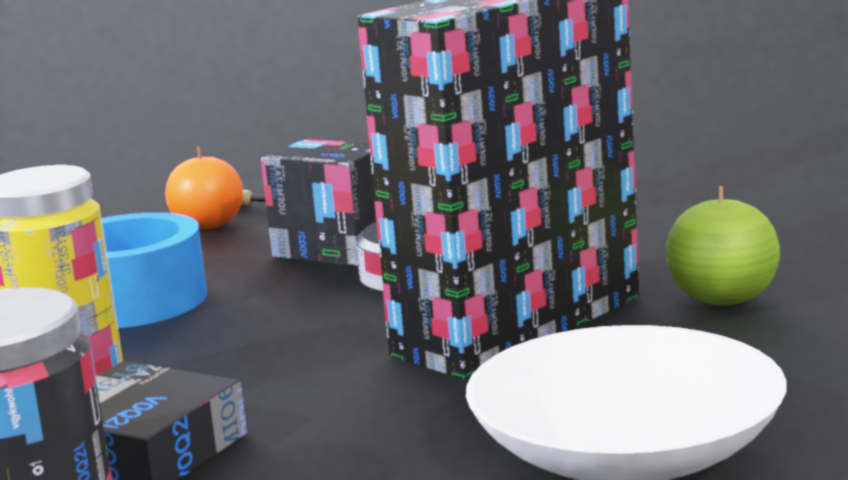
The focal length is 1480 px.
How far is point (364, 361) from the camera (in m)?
0.874
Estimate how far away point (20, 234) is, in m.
0.779
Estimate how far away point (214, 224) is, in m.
1.151
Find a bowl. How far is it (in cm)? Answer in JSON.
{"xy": [626, 401], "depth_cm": 77.6}
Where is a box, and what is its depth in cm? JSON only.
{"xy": [166, 419], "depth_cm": 73.7}
